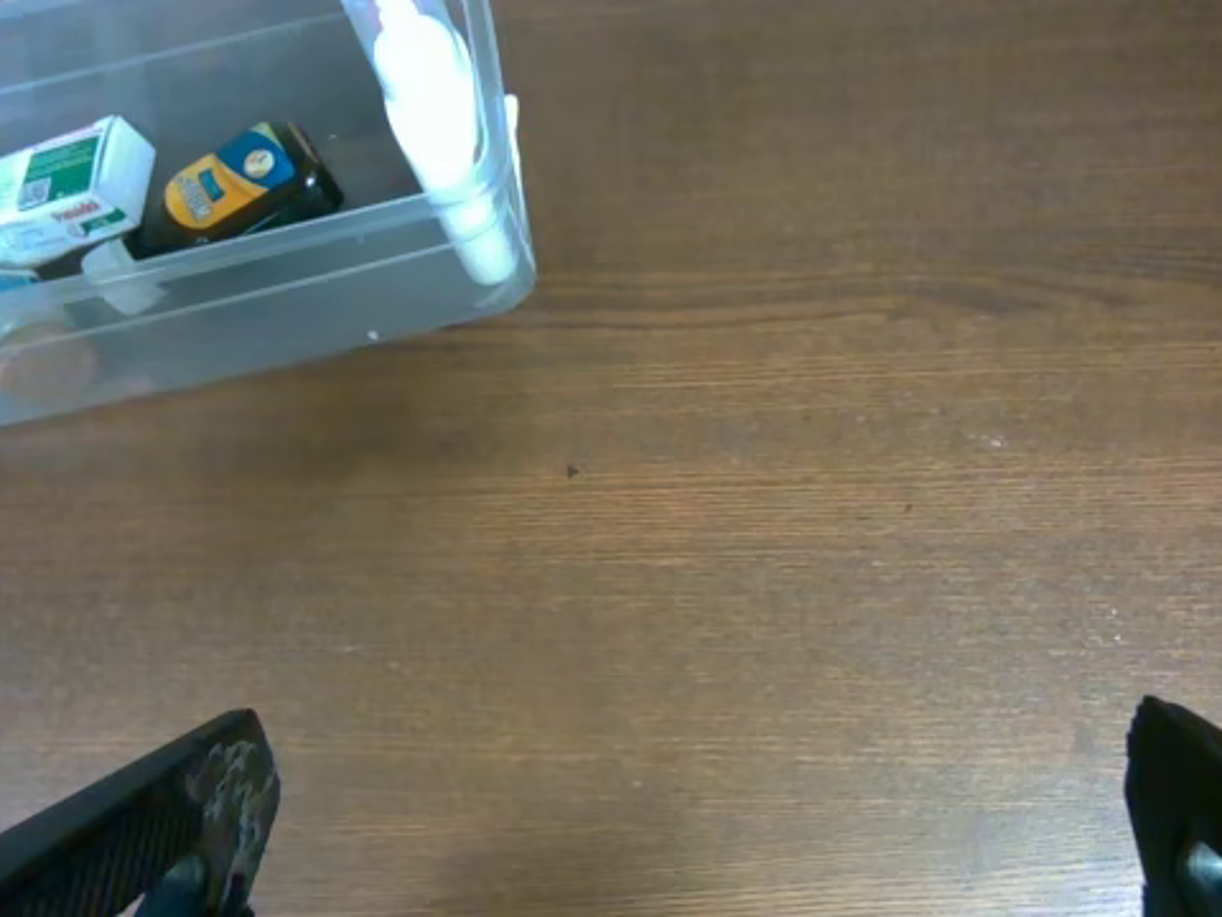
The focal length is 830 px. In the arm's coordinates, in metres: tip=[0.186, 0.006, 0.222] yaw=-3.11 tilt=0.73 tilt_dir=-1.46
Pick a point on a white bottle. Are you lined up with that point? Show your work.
White bottle: pixel (416, 52)
Where the gripper would land, going straight down: (711, 726)
Offset right in the image: about -0.091 m
Offset up in the image: about 0.209 m
Image right, in the arm's axes = (cos(yaw), sin(yaw)) = (cos(-3.11), sin(-3.11)) = (-1.000, -0.032)
Image up, in the arm's axes = (-sin(yaw), cos(yaw)) = (0.032, -1.000)
Move = offset right * image right + offset up * image up = -0.091 * (-1.000, -0.032) + 0.209 * (0.032, -1.000) = (0.098, -0.206) m
Goal = tip + move = (0.186, 0.006) + (0.098, -0.206) = (0.284, -0.200) m
Length of the move = sqrt(0.098^2 + (-0.206)^2) = 0.228 m
Lined up (within 0.02 m)? 0.228 >= 0.02, so no
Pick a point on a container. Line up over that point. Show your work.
Container: pixel (314, 289)
Where the gripper would land, going straight down: (711, 726)
Offset right in the image: about -0.149 m
Offset up in the image: about 0.158 m
Image right, in the arm's axes = (cos(yaw), sin(yaw)) = (cos(-3.11), sin(-3.11)) = (-1.000, -0.032)
Image up, in the arm's axes = (-sin(yaw), cos(yaw)) = (0.032, -1.000)
Move = offset right * image right + offset up * image up = -0.149 * (-1.000, -0.032) + 0.158 * (0.032, -1.000) = (0.154, -0.153) m
Goal = tip + move = (0.186, 0.006) + (0.154, -0.153) = (0.340, -0.147) m
Length of the move = sqrt(0.154^2 + (-0.153)^2) = 0.217 m
Lined up before moving (within 0.02 m)? 0.217 >= 0.02, so no
